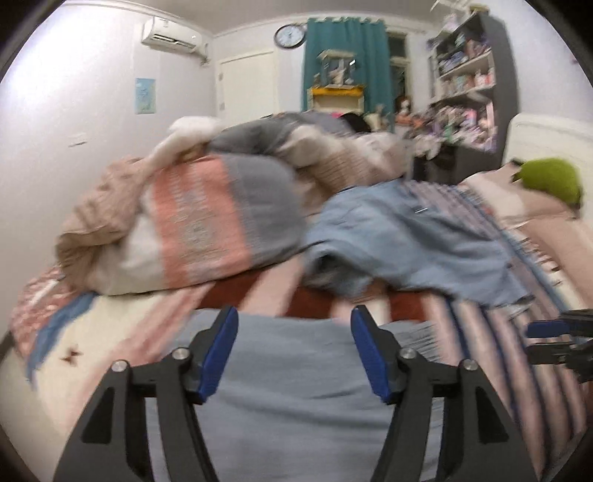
what's the real distance the spot at [246, 419] to the spot at [388, 292]
[millimetres]
290 millimeters
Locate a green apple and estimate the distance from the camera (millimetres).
This photo doesn't show any green apple.
dist the rumpled duvet near [193, 223] to the spot at [239, 110]? [millimetres]
3075 millimeters
